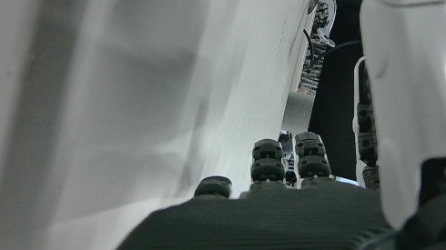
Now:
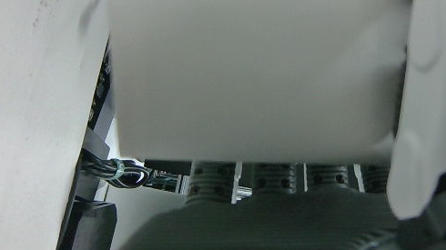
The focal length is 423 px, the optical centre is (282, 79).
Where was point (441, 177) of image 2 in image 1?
on the gripper
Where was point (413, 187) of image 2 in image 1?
moved
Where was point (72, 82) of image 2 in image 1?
[281, 95]
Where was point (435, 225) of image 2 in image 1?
on the gripper
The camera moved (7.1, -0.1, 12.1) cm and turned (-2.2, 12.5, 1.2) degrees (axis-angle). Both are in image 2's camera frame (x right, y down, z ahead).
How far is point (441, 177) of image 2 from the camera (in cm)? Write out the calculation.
Same point in image 1: it moves with the camera, so can't triangulate
Depth ~ 7.3 cm
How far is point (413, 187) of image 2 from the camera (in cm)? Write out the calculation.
Same point in image 1: it moved, so can't triangulate
Depth ~ 7.6 cm
